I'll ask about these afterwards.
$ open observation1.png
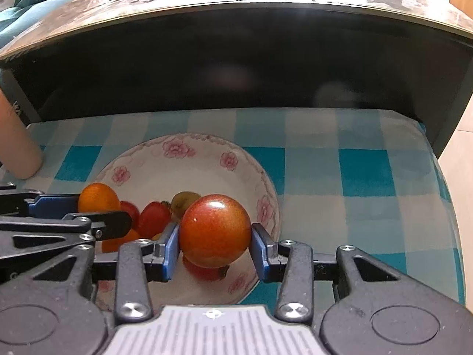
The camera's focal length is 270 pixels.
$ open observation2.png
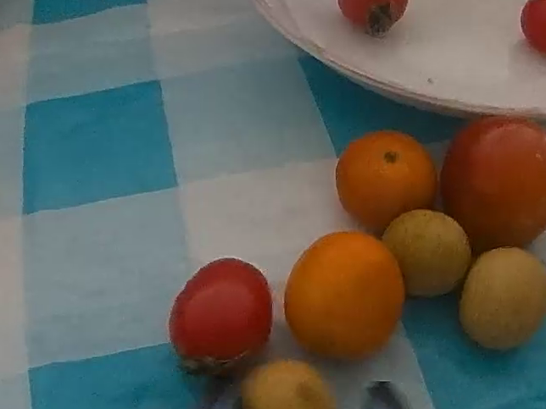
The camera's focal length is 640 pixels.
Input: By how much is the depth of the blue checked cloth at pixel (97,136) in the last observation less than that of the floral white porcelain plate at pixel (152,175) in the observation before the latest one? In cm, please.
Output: 4.8 centimetres.
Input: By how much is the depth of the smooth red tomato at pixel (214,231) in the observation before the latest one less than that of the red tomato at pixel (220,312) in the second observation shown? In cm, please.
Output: 3.5 centimetres.
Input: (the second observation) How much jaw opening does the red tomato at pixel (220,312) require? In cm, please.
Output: Around 2.9 centimetres.
